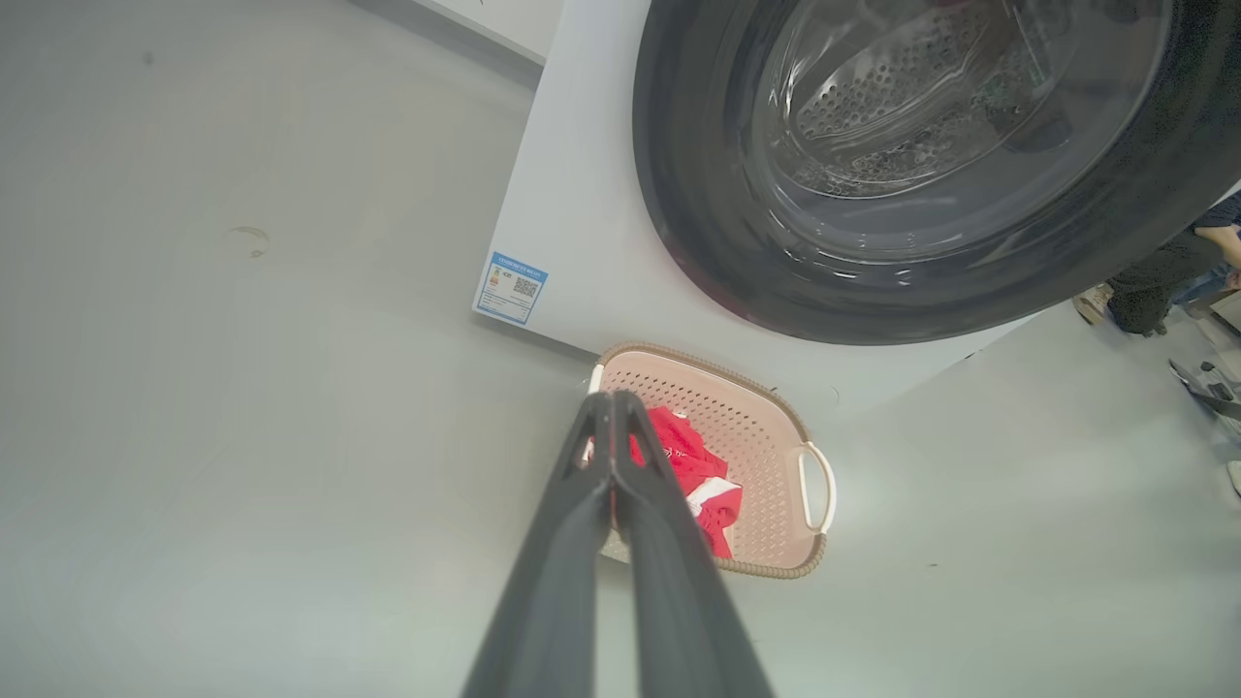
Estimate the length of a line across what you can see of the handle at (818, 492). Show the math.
Physical span ≈ 11.4 cm
Endpoints: (812, 442), (824, 534)
Span in the image = sqrt((824 - 812)^2 + (534 - 442)^2) = 93 px
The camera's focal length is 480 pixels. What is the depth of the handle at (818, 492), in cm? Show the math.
Distance from the camera = focal length * physical span / span in the image = 480 * 11.4 / 93 = 58.8 cm
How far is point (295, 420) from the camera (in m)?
0.501
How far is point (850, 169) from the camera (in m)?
0.472
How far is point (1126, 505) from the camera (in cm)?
122.7
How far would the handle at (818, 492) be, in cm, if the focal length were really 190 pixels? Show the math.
Distance from the camera = focal length * physical span / span in the image = 190 * 11.4 / 93 = 23.3 cm
